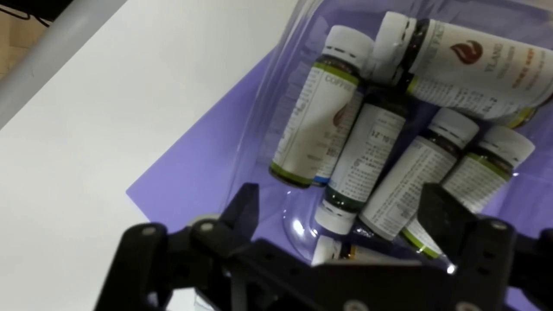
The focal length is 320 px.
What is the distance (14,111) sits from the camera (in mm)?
233

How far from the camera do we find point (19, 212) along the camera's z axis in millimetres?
241

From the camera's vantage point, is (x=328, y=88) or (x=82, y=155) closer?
(x=328, y=88)

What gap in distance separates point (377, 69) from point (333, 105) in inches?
1.10

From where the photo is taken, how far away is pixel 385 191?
170mm

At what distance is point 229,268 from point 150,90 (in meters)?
0.156

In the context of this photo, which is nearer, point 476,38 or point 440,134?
point 476,38

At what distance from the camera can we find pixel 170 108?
0.699 feet

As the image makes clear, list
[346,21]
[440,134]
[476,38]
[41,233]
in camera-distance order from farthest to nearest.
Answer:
[41,233]
[346,21]
[440,134]
[476,38]

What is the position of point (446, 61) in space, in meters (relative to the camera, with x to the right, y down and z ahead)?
(0.077, -0.043, 0.145)

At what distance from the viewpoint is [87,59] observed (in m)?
0.218

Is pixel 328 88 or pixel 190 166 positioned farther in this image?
pixel 190 166

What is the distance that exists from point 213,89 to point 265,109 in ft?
0.122

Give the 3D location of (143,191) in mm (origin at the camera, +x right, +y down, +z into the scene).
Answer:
(-95, 25, 223)

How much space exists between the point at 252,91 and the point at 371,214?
0.104 meters

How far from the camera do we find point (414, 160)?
165 millimetres

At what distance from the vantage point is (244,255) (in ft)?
0.301

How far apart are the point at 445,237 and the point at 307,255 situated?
0.297ft

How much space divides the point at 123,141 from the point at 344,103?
0.155 m

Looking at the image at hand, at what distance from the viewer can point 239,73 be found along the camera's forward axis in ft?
0.665

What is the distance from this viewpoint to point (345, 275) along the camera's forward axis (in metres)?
0.086

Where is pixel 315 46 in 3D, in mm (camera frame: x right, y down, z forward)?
(22, -67, 192)

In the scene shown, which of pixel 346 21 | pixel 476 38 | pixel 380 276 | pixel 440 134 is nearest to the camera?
pixel 380 276
